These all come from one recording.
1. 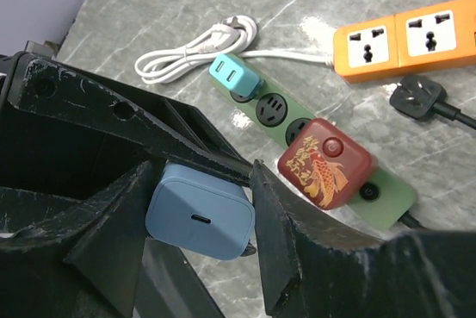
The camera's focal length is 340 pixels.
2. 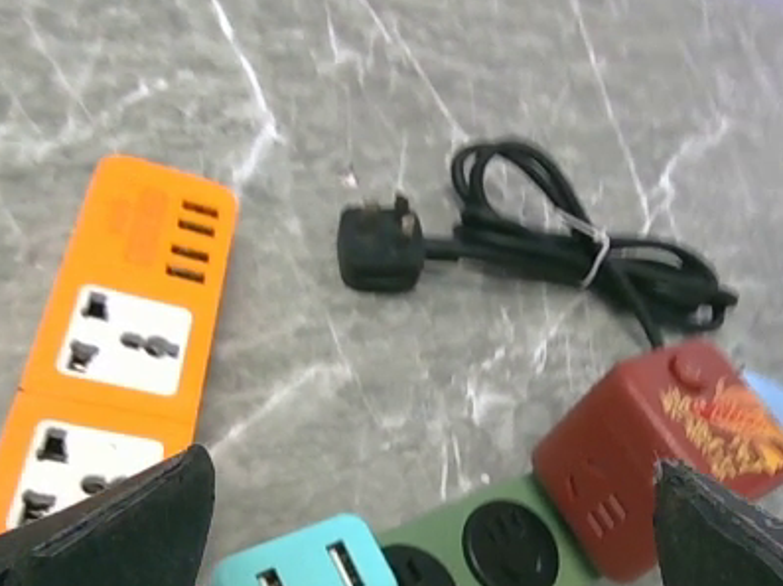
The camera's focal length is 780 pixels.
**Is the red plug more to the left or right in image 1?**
right

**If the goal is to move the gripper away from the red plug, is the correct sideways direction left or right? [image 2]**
left

